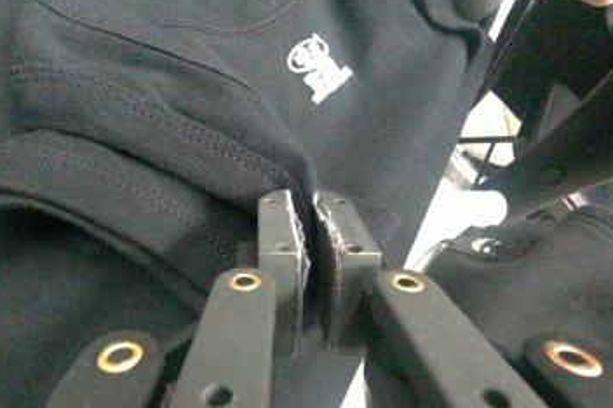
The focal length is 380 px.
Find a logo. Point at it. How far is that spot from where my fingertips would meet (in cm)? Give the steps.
Where the fingertips would meet: pixel (300, 224), depth ≈ 11.4 cm
Logo: pixel (319, 67), depth ≈ 15.2 cm
Forward = object depth - fingertip depth = 15.2 - 11.4 = 3.8 cm
Right of the fingertips ≈ 1.1 cm
Down from the fingertips ≈ -6.0 cm
Distance = √(forward² + right² + down²) = √(3.8² + 1.1² + (-6.0)²) = 7.2 cm
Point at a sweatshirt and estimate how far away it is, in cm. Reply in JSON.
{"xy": [115, 102], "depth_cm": 8.8}
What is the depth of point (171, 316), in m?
0.092
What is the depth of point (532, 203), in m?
0.433
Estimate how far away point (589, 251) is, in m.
0.206
